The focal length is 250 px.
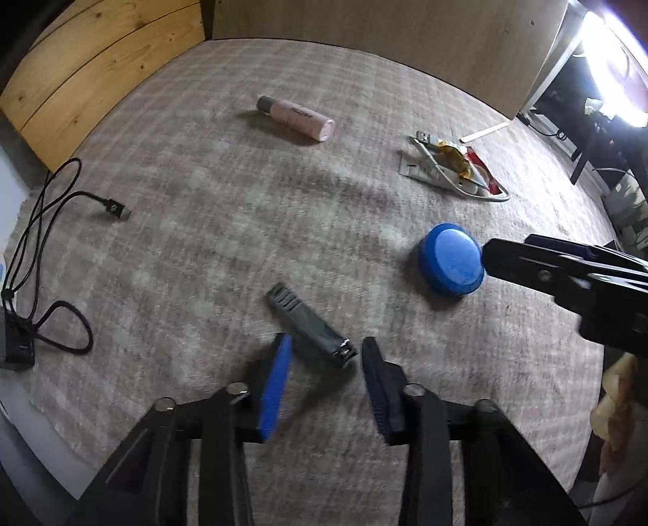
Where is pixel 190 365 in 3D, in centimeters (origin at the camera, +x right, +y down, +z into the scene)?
(-8.3, 5.8, 13.2)

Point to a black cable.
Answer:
(41, 240)

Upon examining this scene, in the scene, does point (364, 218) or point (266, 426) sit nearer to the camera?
point (266, 426)

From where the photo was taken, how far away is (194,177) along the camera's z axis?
6.89 inches

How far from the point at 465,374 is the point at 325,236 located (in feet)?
0.470

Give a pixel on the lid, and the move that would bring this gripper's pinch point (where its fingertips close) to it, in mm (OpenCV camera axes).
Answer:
(450,259), offset (82, -43, 17)

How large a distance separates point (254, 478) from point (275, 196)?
19.4cm

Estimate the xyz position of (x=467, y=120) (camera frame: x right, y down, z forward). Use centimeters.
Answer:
(20.1, -21.2, 25.7)

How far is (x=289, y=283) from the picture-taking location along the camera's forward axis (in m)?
0.157

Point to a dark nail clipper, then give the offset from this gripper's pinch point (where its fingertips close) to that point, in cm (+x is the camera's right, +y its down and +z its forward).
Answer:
(309, 325), offset (-0.8, -0.5, 0.7)

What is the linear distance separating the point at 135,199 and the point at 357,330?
0.208 m

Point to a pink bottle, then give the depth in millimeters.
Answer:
[297, 118], 183 millimeters

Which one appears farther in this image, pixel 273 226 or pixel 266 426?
pixel 273 226

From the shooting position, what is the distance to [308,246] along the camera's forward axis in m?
0.167

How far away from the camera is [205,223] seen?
16.3 cm

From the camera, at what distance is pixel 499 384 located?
0.147 m

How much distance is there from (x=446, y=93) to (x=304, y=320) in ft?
1.273

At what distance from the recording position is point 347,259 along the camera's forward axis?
0.549ft

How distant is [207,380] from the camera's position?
13.0 centimetres

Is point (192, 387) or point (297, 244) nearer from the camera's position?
point (192, 387)

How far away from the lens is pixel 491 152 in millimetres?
239
